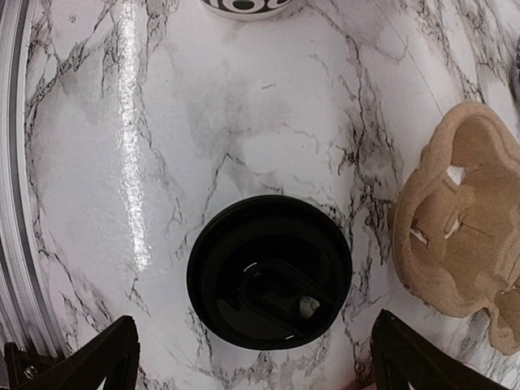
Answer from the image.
Q1. If the photo is flipped horizontally, on which side of the smooth black plastic lid would the brown cup carrier appear: right or left?
A1. left

Q2. Would light from a torch held at the smooth black plastic lid have to travel right or left across the picture to reach the brown cup carrier?
A2. right

